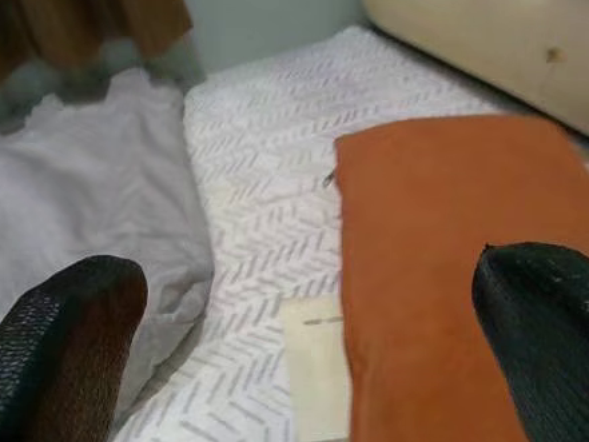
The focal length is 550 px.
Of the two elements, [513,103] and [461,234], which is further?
[513,103]

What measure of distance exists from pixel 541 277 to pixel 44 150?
34.18 inches

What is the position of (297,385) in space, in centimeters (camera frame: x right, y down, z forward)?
(0.2, 13.5, 44.2)

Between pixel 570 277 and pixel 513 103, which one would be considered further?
pixel 513 103

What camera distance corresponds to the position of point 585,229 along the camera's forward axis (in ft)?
1.26

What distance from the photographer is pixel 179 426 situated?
0.43 meters

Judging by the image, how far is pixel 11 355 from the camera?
63 mm

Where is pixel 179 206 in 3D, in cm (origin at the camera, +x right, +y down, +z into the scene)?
(-14.0, -1.8, 65.3)

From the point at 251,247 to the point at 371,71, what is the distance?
42.9cm

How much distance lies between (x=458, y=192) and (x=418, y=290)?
0.13m

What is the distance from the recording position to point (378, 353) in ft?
1.11

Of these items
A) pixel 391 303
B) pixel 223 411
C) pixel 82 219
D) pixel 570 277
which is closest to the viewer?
pixel 570 277

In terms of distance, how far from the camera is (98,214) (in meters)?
0.66

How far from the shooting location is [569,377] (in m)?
0.07

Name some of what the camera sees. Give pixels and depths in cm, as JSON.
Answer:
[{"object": "white patterned sheet", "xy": [249, 194], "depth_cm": 67.8}]

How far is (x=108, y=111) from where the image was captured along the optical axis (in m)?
0.88

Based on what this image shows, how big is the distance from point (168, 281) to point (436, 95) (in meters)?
0.48

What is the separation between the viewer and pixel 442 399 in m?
0.30
